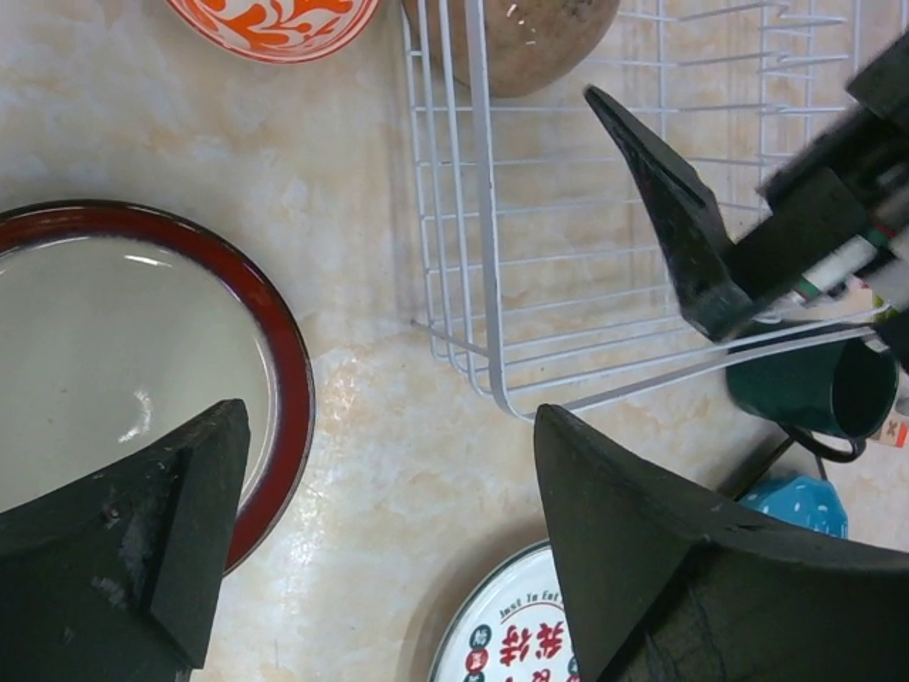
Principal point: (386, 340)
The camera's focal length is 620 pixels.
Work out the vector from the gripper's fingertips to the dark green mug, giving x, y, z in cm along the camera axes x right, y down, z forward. (31.0, 1.6, 28.3)
